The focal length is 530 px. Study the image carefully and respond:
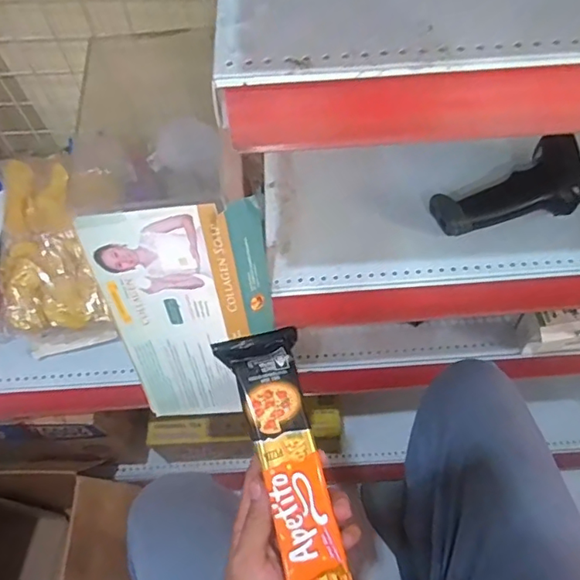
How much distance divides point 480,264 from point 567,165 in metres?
0.129

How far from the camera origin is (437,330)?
749mm

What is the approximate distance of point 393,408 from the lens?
0.933 meters

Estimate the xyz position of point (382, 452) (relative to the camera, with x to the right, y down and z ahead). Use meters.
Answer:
(0.174, 0.305, 0.942)

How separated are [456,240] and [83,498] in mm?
658

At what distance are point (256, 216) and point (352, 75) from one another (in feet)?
0.580

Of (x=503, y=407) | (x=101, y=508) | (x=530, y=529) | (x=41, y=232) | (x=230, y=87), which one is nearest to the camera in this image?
(x=230, y=87)

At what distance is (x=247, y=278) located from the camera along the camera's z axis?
1.735 ft

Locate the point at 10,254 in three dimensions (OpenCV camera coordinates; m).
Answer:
(-0.358, -0.039, 0.728)

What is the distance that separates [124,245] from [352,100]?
0.252 m

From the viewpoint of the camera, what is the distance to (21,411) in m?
0.789

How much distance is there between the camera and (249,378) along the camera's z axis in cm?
35.0

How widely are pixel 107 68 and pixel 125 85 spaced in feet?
0.104

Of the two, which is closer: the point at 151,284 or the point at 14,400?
the point at 151,284

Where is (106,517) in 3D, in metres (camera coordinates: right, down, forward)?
(-0.286, 0.360, 0.816)

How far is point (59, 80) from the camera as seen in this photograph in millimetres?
826

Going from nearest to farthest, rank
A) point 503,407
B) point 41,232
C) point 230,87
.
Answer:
point 230,87 → point 503,407 → point 41,232

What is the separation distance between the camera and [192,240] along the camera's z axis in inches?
19.77

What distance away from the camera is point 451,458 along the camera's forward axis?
516 millimetres

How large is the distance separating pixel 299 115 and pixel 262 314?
235mm

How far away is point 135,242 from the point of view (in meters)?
0.505

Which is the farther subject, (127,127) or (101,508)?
(127,127)

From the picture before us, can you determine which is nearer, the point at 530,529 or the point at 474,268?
the point at 530,529
